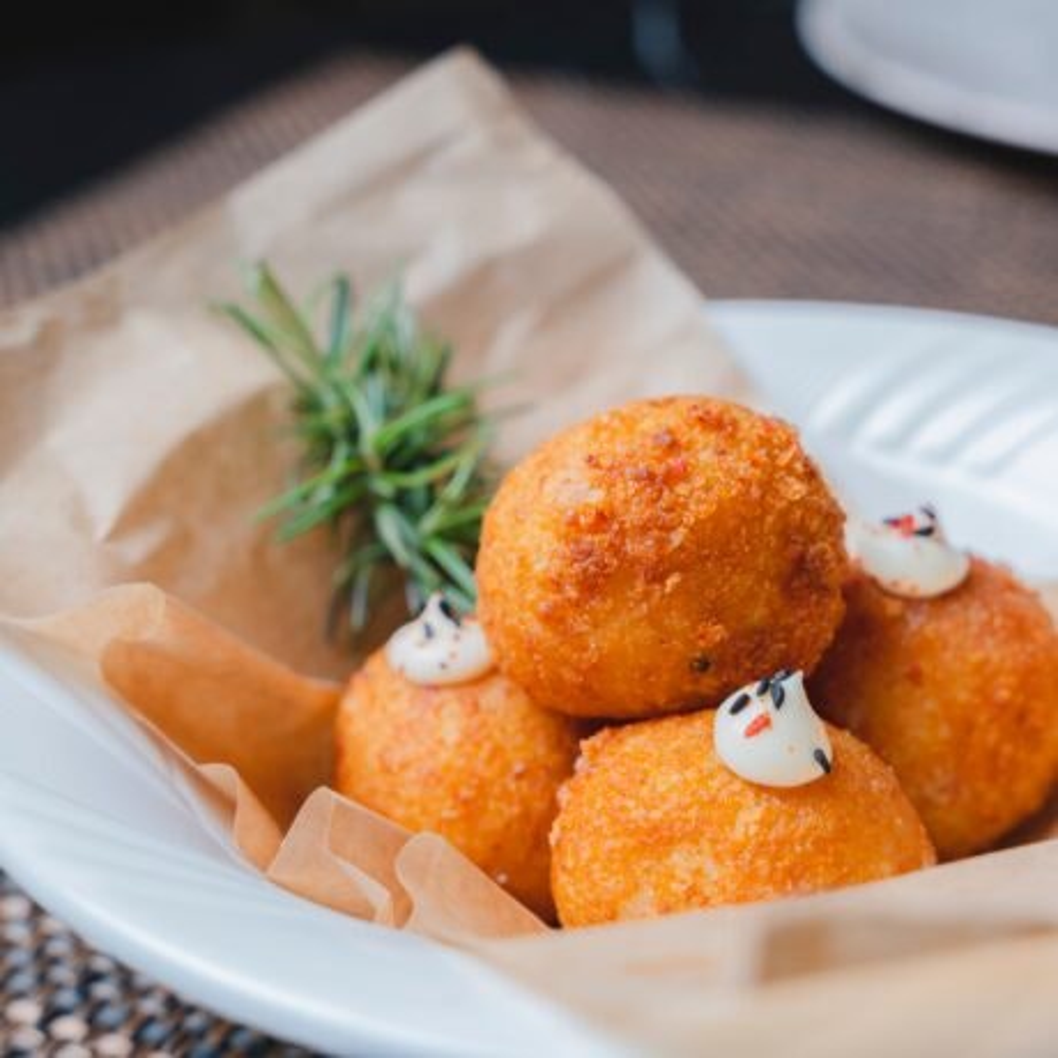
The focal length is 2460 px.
- What distance separates the golden brown croquette at (658, 560) from the camera?
A. 63.8 centimetres B. 29.8 centimetres
- B
- What distance separates the rosemary sprig at (378, 445) from the camera?
A. 82.5 centimetres B. 55.6 centimetres C. 25.3 centimetres D. 37.5 centimetres
- D
- What distance separates the deep-fried ball at (718, 826) from the camera?
A. 61.5 centimetres B. 28.9 centimetres
- B
